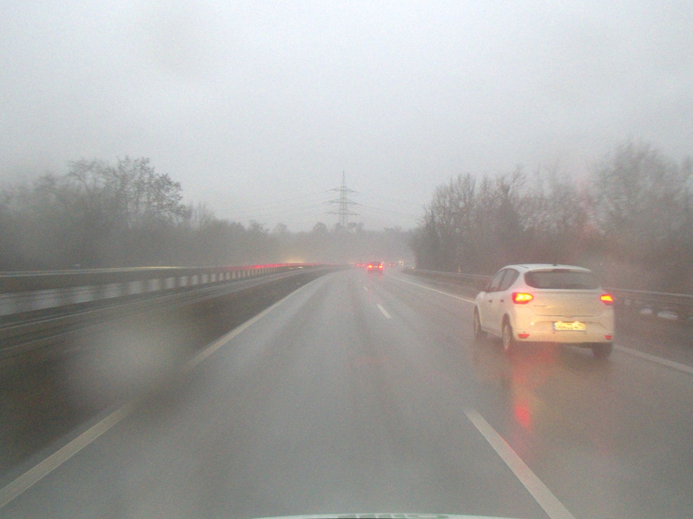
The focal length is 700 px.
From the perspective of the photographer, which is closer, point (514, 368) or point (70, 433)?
point (70, 433)

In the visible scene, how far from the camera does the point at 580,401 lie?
9.90 metres

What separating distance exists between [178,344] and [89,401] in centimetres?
487

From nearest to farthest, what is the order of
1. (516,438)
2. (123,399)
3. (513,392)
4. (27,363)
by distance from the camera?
(516,438) → (123,399) → (27,363) → (513,392)

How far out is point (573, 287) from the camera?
10032 mm

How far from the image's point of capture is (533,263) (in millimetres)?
10915

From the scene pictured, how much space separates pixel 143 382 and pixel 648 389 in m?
6.87

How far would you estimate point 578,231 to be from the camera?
10079mm

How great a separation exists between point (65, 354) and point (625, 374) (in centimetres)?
797

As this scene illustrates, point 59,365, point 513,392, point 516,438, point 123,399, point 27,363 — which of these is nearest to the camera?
point 516,438

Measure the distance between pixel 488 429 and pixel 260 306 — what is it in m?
16.5

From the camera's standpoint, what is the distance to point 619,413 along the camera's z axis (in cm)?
981

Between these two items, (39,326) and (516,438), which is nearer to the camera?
(516,438)

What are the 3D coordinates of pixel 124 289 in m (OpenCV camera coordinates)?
(-3.97, 0.50, 12.59)

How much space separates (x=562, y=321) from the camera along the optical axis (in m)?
9.98

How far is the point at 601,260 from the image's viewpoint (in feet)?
33.3

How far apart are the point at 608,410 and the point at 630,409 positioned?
314 millimetres

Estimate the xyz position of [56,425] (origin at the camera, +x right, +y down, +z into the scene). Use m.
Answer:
(-2.60, 1.42, 6.32)

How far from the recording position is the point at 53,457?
5414 millimetres

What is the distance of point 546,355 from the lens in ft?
32.7

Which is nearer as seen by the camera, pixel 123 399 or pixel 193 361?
pixel 123 399

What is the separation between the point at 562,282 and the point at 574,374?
1262 millimetres

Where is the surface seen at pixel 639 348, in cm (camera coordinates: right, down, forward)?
(425, 124, 1007)
